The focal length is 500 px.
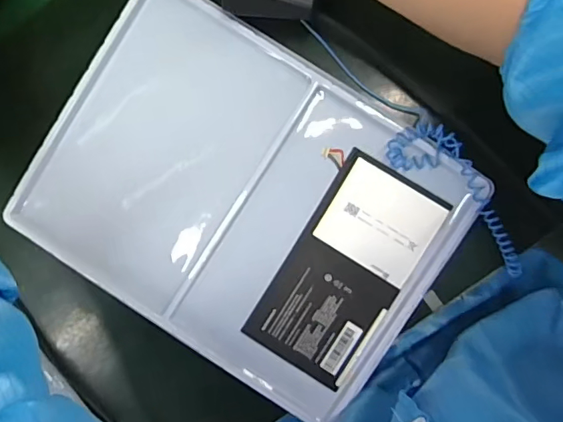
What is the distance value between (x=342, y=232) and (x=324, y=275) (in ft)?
0.124

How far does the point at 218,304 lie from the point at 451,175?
0.698ft

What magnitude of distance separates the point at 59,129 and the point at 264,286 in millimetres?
209

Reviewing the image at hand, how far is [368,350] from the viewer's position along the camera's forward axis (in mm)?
398

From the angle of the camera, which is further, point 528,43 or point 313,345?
point 313,345

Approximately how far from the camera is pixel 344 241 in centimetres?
39.6

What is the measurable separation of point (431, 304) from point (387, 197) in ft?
0.309

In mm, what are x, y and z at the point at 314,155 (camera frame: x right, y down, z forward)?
(27, -44, 399)

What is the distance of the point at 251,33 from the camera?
395 mm

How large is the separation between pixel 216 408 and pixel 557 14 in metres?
0.372

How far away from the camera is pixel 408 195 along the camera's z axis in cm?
38.9

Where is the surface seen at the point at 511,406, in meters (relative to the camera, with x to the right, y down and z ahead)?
(0.122, 0.103, 0.261)

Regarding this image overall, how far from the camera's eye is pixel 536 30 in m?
0.253

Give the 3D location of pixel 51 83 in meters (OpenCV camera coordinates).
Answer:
(-0.201, -0.111, 0.439)

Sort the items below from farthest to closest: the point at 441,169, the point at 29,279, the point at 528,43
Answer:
1. the point at 29,279
2. the point at 441,169
3. the point at 528,43

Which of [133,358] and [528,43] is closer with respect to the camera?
[528,43]

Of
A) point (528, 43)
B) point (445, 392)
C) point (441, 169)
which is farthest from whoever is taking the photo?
point (441, 169)

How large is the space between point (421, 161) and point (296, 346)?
17.7 cm

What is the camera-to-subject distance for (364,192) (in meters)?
0.393

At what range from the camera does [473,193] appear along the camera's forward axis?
0.376m

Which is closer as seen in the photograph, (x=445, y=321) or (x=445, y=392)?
(x=445, y=392)

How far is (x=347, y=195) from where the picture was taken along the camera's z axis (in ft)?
1.295

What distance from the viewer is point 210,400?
0.421 metres
